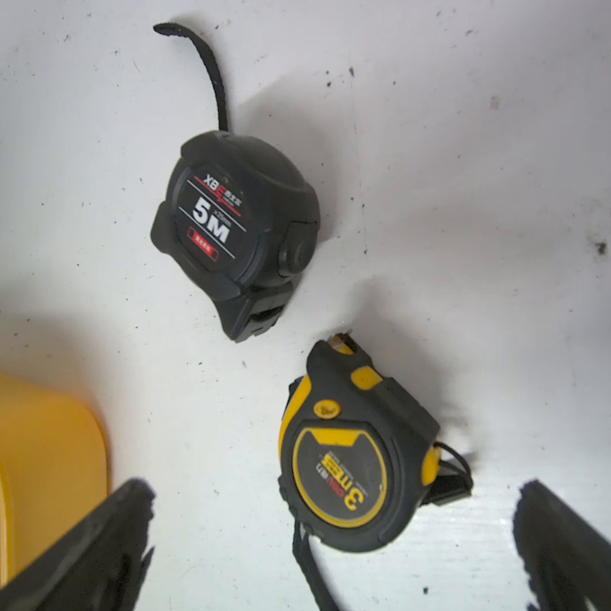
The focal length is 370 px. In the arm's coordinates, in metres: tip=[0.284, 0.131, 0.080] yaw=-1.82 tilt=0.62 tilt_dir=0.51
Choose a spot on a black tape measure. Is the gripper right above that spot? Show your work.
Black tape measure: pixel (238, 216)
Going straight down, the gripper lands at: (379, 437)
Offset right in the image: about -0.055 m
Offset up in the image: about 0.075 m
Image right, in the arm's axes = (cos(yaw), sin(yaw)) = (cos(-1.82), sin(-1.82)) = (-0.247, -0.969)
Image up, in the arm's axes = (-sin(yaw), cos(yaw)) = (0.969, -0.247)
Move = offset right * image right + offset up * image up = -0.055 * (-0.247, -0.969) + 0.075 * (0.969, -0.247) = (0.086, 0.035) m
New position = tip + move = (0.284, 0.131) + (0.086, 0.035) = (0.370, 0.166) m
Length of the move = sqrt(0.086^2 + 0.035^2) = 0.093 m
Lined up (within 0.02 m)? 0.093 >= 0.02, so no
